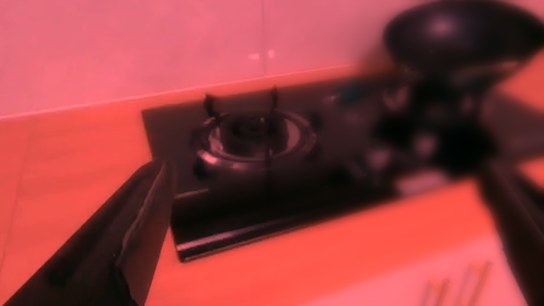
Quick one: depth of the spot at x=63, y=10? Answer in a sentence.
The camera is separated from the spot at x=63, y=10 by 70.2 centimetres.
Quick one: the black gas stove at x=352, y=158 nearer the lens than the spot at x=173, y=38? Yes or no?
yes
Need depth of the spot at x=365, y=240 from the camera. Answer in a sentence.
From where the picture was taken, the spot at x=365, y=240 is about 51.3 centimetres away.
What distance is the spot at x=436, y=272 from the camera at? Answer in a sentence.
The estimated depth of the spot at x=436, y=272 from the camera is 53.2 centimetres.
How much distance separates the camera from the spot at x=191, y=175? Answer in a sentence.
The distance between the camera and the spot at x=191, y=175 comes out to 61.1 centimetres.
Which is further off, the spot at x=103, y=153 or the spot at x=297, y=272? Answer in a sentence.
From the camera's viewpoint, the farther of the spot at x=103, y=153 and the spot at x=297, y=272 is the spot at x=103, y=153.
